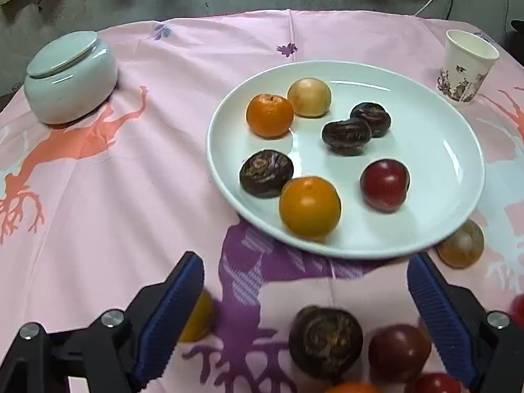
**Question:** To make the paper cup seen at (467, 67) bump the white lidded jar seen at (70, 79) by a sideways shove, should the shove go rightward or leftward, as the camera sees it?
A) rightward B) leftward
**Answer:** B

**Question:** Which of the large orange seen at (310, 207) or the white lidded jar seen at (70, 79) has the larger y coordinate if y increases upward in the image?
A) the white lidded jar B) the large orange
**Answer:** A

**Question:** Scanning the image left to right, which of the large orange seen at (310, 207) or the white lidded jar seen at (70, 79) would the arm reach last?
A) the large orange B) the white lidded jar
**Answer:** A

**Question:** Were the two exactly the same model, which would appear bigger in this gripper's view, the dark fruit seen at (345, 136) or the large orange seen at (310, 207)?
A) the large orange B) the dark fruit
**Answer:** A

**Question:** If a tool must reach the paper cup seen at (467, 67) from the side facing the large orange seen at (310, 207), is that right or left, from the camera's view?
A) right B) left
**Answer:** B

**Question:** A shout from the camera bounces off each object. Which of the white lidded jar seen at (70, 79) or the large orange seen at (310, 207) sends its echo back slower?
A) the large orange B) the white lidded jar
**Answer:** B

